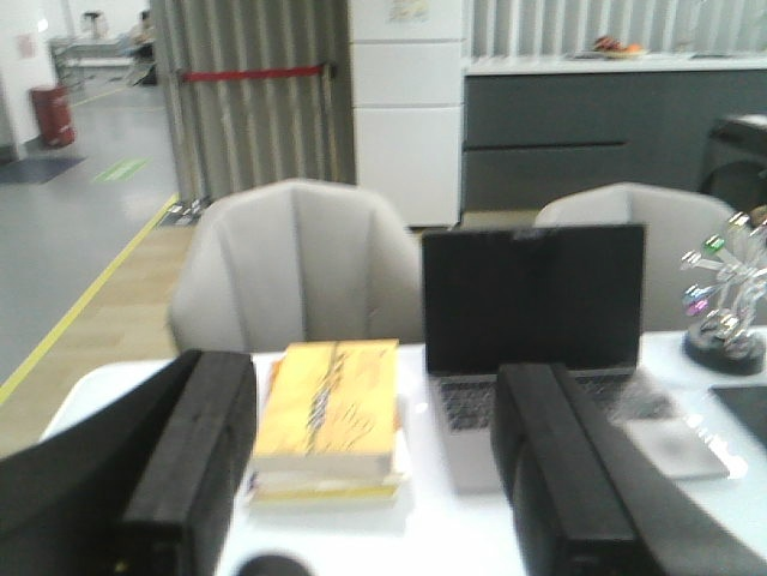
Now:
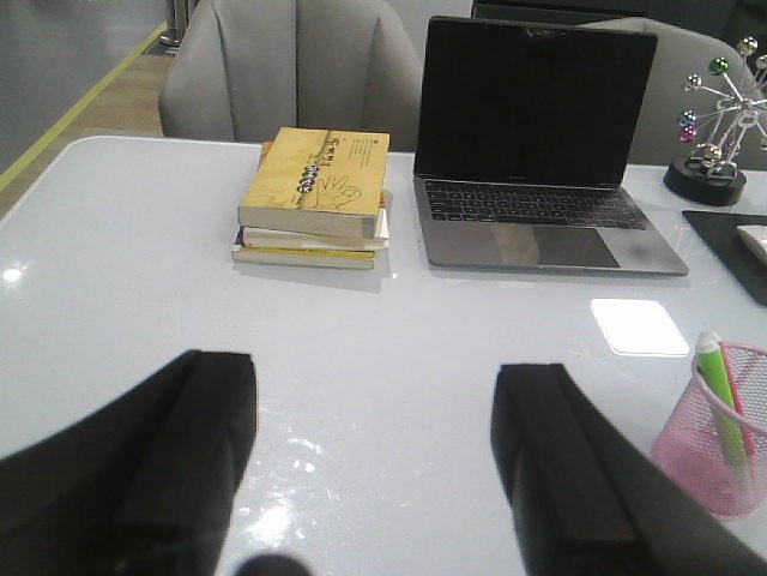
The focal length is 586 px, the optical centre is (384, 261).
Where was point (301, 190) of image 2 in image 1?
[312, 424]
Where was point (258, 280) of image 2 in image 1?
[273, 536]
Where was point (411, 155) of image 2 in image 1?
[422, 348]
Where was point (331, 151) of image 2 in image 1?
[339, 371]
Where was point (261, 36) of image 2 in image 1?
[265, 239]
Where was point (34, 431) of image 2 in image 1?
out of view
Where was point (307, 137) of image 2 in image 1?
[314, 354]
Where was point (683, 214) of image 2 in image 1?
[711, 390]
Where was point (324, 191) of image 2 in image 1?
[335, 424]
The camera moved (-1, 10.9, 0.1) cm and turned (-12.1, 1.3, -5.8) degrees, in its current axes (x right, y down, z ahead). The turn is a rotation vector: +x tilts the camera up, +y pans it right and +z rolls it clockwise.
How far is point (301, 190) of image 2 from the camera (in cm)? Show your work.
Match in image 1: (312, 424)
Lens distortion: small
With the camera's turn undone = (312, 424) rotated by (12.1, -1.3, 5.8) degrees = (292, 288)
Disparity in y = 288 − 190 = 98 px
Pixels from centre = 288 − 261 = 27 px
Depth = (focal length × move down − pixels from centre × move ahead) / disparity = (586 × 10.9 − 27 × 0.1) / 98 = (6387.4 − 2.7) / 98 = 6384.7 / 98 = 65.1 cm
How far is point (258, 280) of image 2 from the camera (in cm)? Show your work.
Match in image 1: (273, 536)
Lens distortion: small
With the camera's turn undone = (273, 536) rotated by (12.1, -1.3, 5.8) degrees = (248, 386)
Disparity in y = 386 − 280 = 106 px
Pixels from centre = 386 − 261 = 125 px
Depth = (focal length × move down − pixels from centre × move ahead) / disparity = (586 × 10.9 − 125 × 0.1) / 106 = (6387.4 − 12.5) / 106 = 6374.9 / 106 = 60.1 cm
